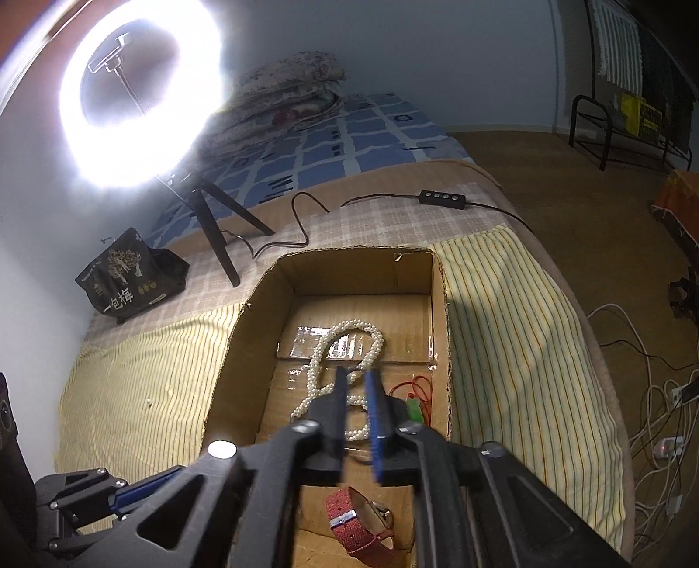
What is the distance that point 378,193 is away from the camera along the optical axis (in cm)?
41.9

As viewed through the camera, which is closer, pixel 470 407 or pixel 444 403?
pixel 444 403

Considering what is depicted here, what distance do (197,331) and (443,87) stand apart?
165.3 cm

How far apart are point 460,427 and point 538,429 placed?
0.073 meters

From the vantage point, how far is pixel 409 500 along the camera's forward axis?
161mm

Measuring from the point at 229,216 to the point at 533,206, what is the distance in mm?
1016

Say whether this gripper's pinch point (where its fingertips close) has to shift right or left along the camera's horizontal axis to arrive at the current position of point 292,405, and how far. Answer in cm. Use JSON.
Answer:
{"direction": "left", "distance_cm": 5.6}

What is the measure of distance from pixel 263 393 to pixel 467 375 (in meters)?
0.191

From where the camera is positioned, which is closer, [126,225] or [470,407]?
[470,407]

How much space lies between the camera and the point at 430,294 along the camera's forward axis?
0.267 metres

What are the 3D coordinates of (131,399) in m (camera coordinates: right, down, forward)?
(-0.342, 0.148, 0.294)

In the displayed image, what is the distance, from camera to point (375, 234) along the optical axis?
356mm

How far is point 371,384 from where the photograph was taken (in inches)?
4.26

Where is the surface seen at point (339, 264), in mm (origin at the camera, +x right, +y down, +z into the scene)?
(-12, -39, 265)

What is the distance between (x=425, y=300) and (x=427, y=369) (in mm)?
73

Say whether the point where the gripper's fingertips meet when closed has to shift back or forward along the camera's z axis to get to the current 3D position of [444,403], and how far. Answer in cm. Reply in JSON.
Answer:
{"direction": "forward", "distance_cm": 3.2}

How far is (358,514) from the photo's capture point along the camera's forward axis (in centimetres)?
12.6

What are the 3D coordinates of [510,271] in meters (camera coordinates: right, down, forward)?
(0.173, -0.035, 0.258)

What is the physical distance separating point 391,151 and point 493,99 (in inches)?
50.74

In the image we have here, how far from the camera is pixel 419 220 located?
1.162 feet

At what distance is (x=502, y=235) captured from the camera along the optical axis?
0.951 feet

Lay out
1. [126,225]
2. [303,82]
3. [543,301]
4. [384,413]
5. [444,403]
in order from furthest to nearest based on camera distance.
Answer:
[303,82], [126,225], [543,301], [444,403], [384,413]

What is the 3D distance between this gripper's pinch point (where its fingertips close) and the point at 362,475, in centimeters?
11.4

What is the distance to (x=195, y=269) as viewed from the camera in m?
0.435

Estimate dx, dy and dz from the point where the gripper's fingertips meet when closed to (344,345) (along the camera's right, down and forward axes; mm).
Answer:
(-8, 4, 128)

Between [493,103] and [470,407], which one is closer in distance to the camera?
[470,407]

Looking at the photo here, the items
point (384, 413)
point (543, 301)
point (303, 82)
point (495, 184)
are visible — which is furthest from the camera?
point (303, 82)
